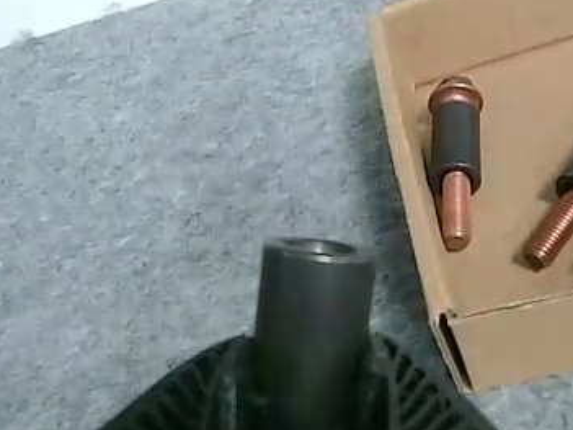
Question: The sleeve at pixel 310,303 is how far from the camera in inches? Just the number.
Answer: 5

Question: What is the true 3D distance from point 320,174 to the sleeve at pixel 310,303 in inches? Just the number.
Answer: 7

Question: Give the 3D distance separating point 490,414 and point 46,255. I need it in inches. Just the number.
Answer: 8

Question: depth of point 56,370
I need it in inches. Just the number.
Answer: 11

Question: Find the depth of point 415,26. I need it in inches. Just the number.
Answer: 11

